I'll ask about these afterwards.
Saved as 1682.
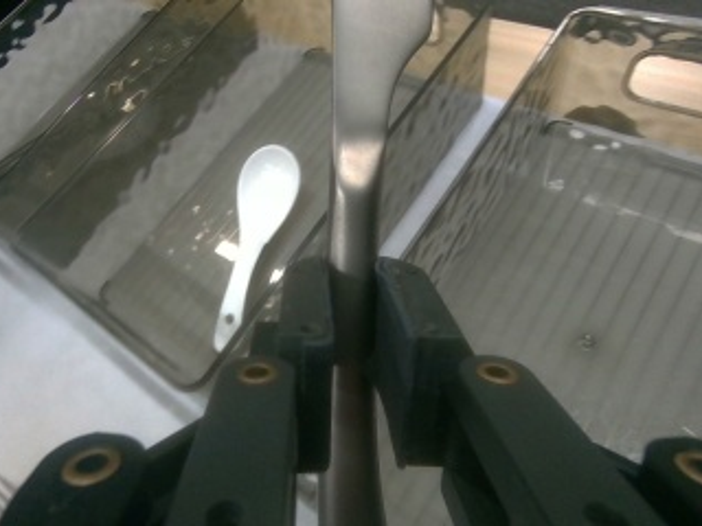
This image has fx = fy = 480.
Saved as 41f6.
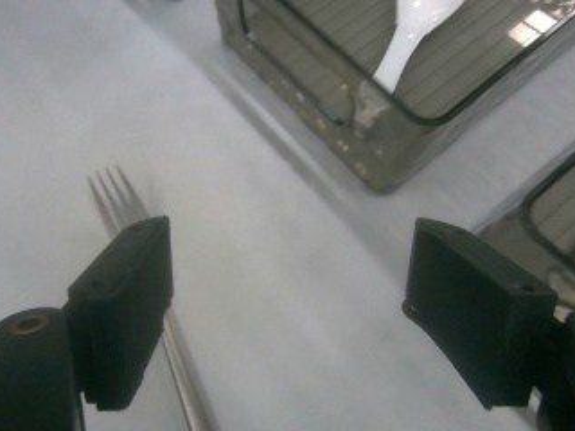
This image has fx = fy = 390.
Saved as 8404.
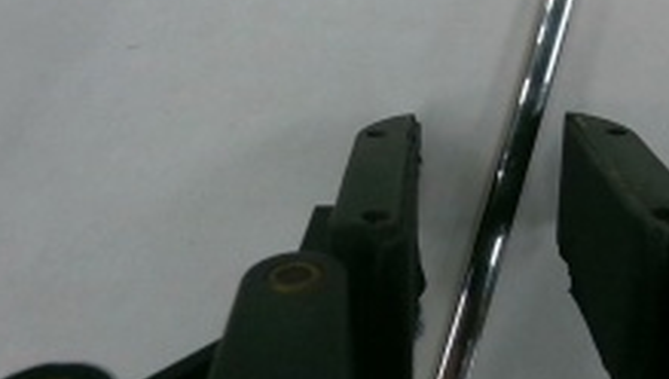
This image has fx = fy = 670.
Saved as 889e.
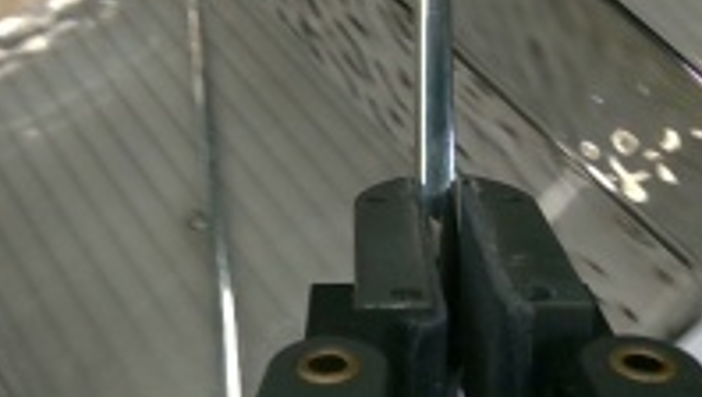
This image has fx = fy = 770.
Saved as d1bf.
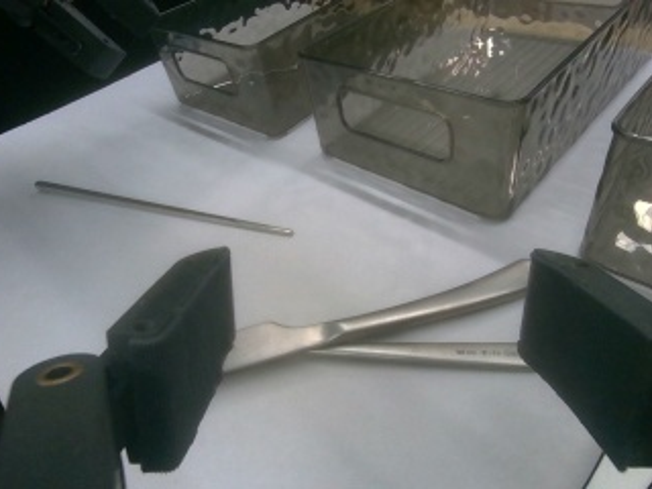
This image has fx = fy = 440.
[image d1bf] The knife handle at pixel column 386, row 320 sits 21.5cm from the camera.
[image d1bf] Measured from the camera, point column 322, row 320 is 22.9cm away.
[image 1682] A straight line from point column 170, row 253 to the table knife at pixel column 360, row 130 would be 26.0cm long.
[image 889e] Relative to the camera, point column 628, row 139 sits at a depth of 24.0cm.
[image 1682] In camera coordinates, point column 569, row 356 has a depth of 24.3cm.
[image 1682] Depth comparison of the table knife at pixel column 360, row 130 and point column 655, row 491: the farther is the table knife at pixel column 360, row 130.
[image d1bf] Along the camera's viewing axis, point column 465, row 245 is 24.8cm out.
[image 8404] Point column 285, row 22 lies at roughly 11.3cm from the camera.
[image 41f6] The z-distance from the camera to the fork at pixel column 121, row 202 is 21.7cm.
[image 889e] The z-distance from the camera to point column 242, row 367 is 24.2cm.
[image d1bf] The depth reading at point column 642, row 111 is 20.0cm.
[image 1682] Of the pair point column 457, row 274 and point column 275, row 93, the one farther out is point column 275, row 93.
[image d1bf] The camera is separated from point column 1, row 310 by 27.6cm.
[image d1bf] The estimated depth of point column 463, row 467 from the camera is 16.9cm.
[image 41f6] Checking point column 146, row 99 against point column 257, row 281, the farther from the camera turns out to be point column 146, row 99.
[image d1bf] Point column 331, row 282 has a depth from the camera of 24.6cm.
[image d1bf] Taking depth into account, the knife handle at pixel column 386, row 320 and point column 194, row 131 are 27.4cm apart.
